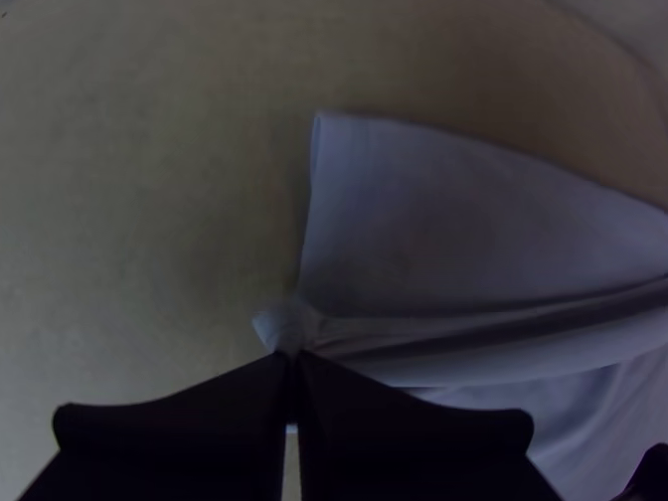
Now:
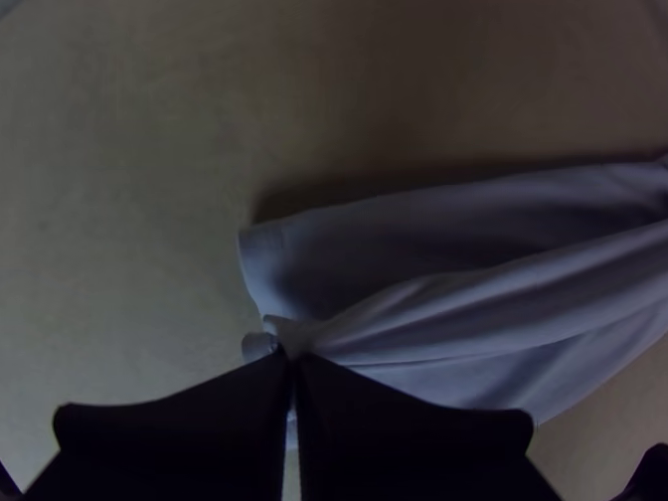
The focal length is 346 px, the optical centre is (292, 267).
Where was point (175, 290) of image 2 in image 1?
[217, 179]
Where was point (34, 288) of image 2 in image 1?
[49, 152]
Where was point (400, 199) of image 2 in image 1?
[467, 157]
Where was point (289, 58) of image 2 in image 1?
[382, 40]
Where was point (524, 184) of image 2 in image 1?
[568, 185]
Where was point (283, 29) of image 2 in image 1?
[380, 23]
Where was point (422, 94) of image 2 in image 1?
[485, 97]
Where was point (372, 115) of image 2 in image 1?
[444, 96]
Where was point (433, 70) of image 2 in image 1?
[493, 85]
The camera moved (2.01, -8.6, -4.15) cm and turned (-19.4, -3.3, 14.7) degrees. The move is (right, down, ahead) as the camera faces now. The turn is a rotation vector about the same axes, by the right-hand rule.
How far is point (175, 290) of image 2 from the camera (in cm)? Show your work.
In image 1: (217, 179)
Lens distortion: small
Corrected for the turn = (217, 179) rotated by (19.4, 3.3, -14.7) degrees = (189, 65)
Disparity in y = 65 - 290 = -225 px
Pixels from centre = 65 - 267 = -202 px
Depth = (focal length * move down - pixels from centre * move ahead) / disparity = (346 * (-8.6) - (-202) * (-4.15)) / (-225) = (-2975.6 - 838.3) / (-225) = -3813.9 / (-225) = 17.0 cm
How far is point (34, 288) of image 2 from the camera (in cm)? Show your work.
In image 1: (49, 152)
Lens distortion: too large to triangulate
Estimated depth: about 16.9 cm
